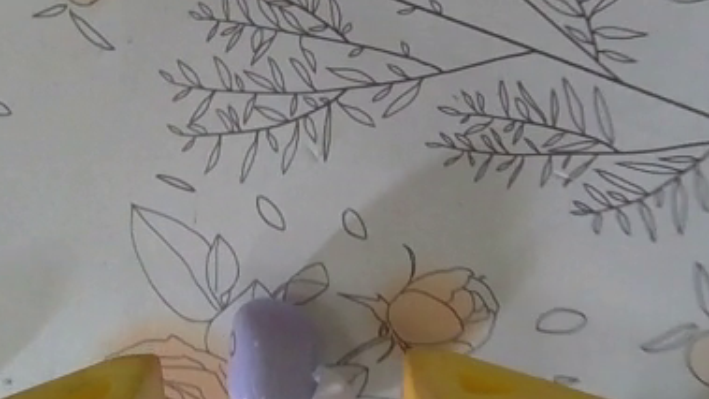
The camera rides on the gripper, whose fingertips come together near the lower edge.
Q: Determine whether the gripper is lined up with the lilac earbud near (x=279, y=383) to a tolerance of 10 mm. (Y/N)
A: N
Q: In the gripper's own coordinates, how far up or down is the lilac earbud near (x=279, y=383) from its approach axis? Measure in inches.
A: down by 0.8 in
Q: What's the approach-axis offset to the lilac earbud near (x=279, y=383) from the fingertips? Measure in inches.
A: 0.9 in
